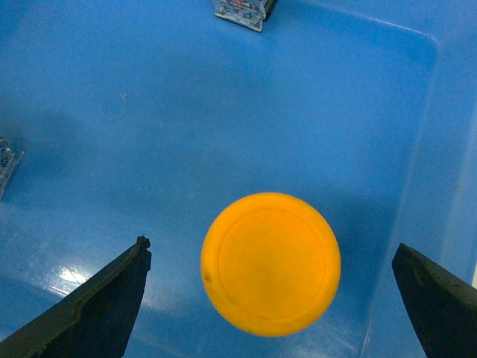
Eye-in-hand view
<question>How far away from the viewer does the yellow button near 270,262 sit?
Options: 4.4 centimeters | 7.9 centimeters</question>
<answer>7.9 centimeters</answer>
